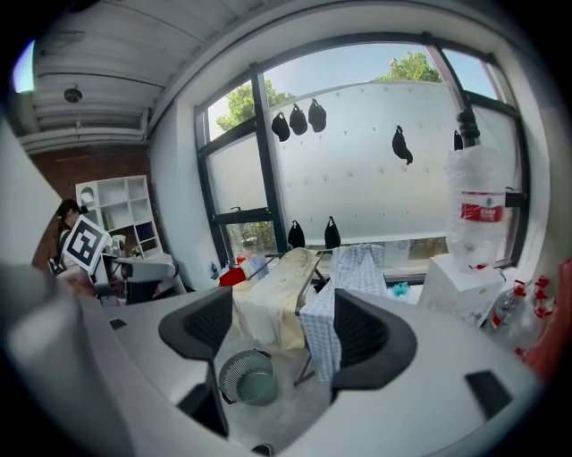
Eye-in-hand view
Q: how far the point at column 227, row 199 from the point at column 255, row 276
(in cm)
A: ~96.5 cm
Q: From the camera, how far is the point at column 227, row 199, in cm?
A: ~140.0 cm
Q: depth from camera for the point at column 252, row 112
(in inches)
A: ~40.6 in
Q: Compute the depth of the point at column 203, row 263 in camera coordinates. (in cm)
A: ~141.1 cm
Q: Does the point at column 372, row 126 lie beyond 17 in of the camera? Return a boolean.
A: True
